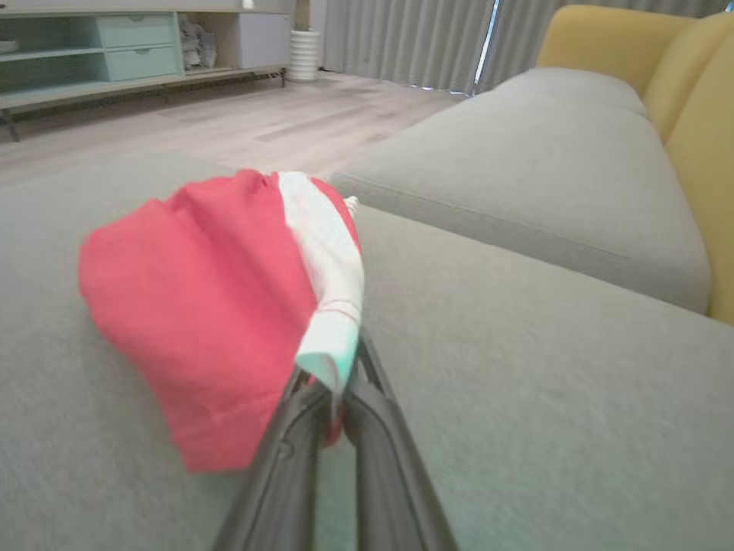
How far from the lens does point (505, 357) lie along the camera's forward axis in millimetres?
225

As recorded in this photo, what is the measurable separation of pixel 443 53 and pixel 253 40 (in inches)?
66.28

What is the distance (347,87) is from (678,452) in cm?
359.6

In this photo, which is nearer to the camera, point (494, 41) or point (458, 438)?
point (458, 438)

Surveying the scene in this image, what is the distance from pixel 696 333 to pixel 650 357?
0.236 ft

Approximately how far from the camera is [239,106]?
2437mm

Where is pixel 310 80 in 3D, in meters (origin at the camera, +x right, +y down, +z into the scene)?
(-0.509, -1.736, 3.469)

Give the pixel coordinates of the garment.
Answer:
[211, 298]

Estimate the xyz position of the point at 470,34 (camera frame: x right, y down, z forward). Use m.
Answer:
(0.848, -1.990, 3.321)

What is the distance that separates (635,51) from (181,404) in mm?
2785

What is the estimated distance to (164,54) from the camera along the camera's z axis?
211.4 cm

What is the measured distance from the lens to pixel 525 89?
1380 mm

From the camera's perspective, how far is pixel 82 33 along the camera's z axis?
5.835ft

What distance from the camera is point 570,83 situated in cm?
166.3

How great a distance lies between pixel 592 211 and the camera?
52.3 centimetres

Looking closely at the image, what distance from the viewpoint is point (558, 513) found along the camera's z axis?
0.154 metres

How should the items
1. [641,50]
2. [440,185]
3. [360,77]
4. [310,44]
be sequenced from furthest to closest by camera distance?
[360,77], [310,44], [641,50], [440,185]
